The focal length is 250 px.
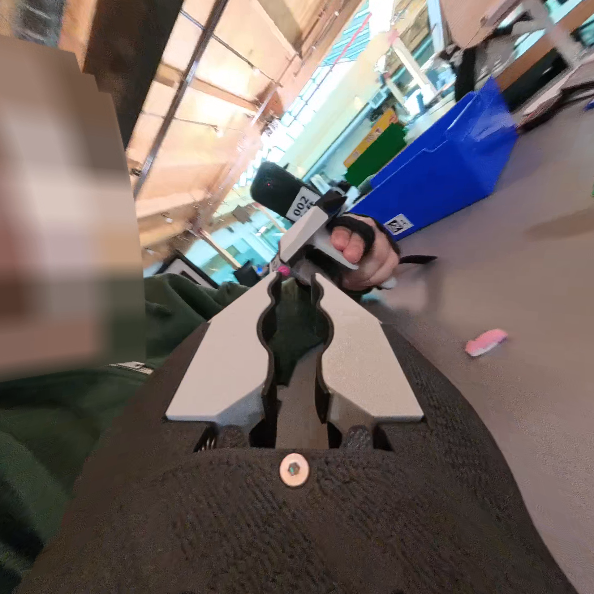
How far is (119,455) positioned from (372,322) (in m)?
0.084

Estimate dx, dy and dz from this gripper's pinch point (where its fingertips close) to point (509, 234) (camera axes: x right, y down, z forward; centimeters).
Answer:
(20.4, -4.6, 8.6)

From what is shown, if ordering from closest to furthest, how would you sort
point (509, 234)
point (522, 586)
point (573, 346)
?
point (522, 586) → point (573, 346) → point (509, 234)

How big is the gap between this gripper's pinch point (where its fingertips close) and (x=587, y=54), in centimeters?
62.6

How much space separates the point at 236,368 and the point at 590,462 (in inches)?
5.68

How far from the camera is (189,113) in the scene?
4.064 meters

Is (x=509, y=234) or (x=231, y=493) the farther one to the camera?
(x=509, y=234)

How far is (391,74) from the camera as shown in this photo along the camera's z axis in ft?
16.205

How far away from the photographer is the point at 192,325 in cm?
35.4

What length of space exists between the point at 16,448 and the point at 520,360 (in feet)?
1.117

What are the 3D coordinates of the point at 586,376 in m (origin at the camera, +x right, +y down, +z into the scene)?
(0.139, 0.038, 0.120)

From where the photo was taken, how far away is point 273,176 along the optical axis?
27.0 cm

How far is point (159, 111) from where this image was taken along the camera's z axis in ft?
11.772

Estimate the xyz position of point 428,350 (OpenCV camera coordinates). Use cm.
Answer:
(11.0, 4.5, 20.8)

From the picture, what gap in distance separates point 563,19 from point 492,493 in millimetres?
804

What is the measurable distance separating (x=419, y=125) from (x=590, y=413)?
149.6 cm

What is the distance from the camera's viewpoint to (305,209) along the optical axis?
11.47 inches

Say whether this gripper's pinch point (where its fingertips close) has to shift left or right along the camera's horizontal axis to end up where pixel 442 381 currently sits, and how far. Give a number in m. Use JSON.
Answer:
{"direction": "right", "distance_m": 0.042}

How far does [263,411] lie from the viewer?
7.6cm

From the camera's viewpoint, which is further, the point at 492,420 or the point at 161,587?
the point at 492,420

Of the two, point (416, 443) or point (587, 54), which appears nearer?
point (416, 443)

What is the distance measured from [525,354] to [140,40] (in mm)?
2695

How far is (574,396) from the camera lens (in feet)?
0.386

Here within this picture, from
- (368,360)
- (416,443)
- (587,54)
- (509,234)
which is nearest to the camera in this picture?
(416,443)

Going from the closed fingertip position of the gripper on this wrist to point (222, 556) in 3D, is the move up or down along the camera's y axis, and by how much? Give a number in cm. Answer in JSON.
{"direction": "down", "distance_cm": 5.5}

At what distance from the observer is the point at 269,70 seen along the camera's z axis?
16.083 ft

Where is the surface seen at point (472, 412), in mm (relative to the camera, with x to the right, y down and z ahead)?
(45, 30, 64)
